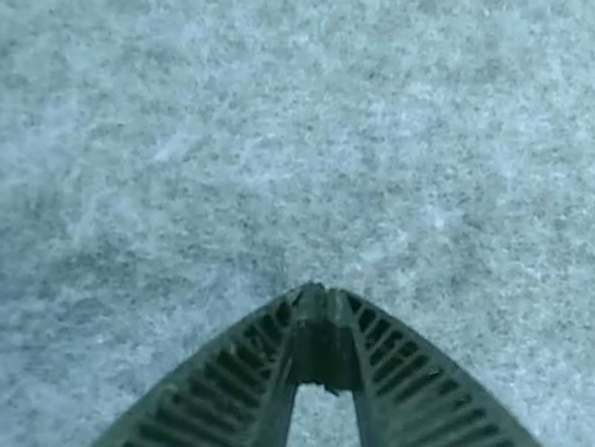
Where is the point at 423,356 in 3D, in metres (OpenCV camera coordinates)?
(0.021, 0.022, 0.102)

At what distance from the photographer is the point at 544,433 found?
0.146 m

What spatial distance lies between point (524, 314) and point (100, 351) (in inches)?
3.84

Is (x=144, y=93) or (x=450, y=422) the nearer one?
(x=450, y=422)

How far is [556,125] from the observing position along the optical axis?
0.160 m

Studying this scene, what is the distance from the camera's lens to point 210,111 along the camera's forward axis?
0.152 meters

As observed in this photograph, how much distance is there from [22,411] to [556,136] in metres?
0.140

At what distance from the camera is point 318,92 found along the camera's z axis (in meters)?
0.155

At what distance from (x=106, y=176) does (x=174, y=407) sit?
7.0 cm

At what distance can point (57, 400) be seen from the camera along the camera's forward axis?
13.8cm

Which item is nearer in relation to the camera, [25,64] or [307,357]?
[307,357]

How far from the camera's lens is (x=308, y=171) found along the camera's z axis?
15.1 cm

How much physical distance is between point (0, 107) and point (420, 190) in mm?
98

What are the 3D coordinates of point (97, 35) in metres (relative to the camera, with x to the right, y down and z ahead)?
(-0.047, -0.045, 0.153)

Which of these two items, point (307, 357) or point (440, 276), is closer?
point (307, 357)

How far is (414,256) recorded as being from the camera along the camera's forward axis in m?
0.150

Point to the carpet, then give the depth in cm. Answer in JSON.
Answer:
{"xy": [462, 57], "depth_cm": 16.1}

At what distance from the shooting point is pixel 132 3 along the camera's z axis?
15.5cm
